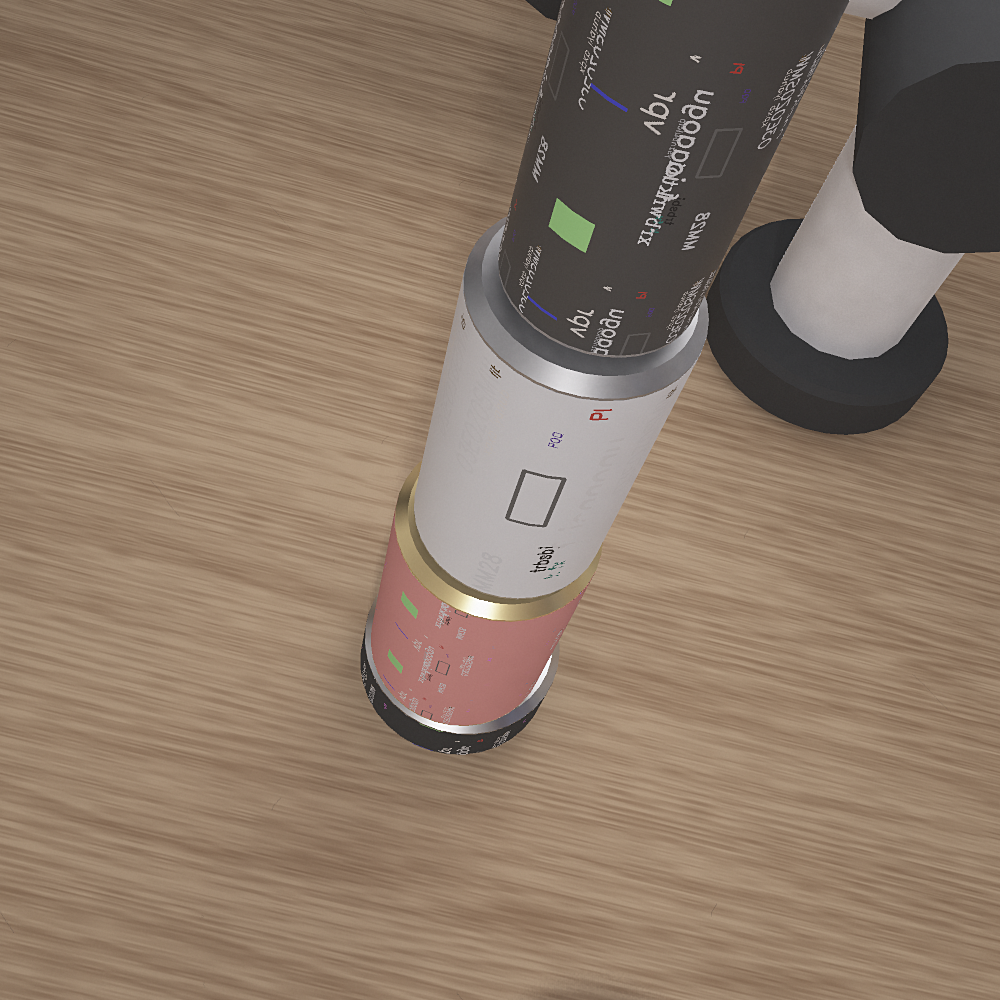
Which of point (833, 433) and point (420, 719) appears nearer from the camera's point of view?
point (420, 719)

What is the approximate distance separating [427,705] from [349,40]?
0.465 meters

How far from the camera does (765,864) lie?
51.1 centimetres

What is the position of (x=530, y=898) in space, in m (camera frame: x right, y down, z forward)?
(0.013, 0.165, 0.486)

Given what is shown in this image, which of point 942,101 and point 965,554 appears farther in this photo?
point 965,554

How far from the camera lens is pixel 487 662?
42.2cm

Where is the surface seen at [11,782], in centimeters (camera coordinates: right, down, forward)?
(-19.7, 11.4, 47.3)

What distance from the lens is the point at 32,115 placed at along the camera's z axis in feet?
2.160

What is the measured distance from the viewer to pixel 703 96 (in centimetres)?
22.0

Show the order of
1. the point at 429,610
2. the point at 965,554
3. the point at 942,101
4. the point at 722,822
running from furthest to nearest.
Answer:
the point at 965,554 → the point at 722,822 → the point at 942,101 → the point at 429,610

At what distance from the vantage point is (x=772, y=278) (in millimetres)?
644

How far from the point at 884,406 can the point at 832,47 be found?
0.338 metres

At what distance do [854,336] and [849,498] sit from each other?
0.085 m

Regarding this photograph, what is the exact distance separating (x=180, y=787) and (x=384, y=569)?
0.448 ft

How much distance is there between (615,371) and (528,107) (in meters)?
0.493

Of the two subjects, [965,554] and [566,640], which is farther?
[965,554]

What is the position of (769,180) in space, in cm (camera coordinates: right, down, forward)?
(17.0, -20.2, 73.9)

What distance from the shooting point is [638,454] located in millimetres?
328

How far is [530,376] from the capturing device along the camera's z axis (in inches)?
11.43

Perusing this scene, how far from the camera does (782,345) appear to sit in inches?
24.47

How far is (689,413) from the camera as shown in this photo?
63.2cm

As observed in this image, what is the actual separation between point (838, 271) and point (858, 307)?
0.023 meters

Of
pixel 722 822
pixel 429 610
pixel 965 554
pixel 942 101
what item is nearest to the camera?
pixel 429 610
